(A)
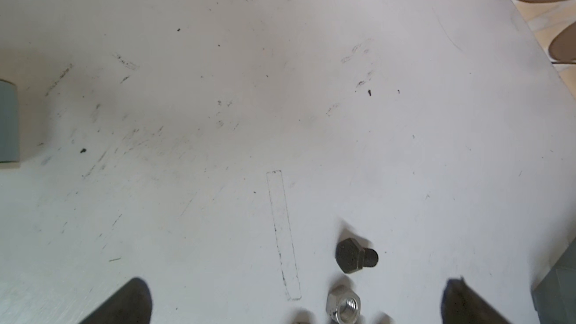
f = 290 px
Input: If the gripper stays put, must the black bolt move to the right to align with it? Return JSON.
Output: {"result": false}
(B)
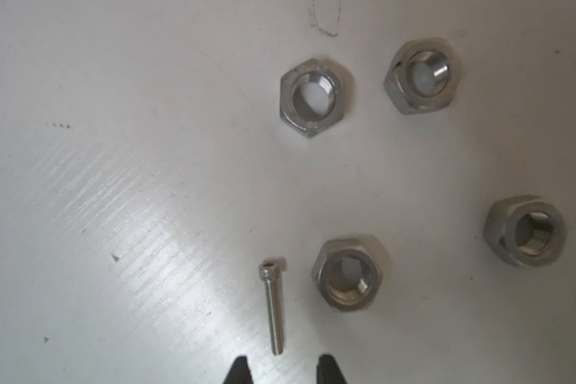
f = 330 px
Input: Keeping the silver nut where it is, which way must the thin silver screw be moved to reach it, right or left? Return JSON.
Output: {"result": "right"}
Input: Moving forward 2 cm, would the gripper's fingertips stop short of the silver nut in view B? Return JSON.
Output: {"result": true}
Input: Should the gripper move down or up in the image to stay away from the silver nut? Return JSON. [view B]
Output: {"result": "down"}
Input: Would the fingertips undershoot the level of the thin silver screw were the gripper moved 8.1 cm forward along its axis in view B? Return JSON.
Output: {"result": false}
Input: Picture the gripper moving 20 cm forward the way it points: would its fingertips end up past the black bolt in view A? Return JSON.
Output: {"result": true}
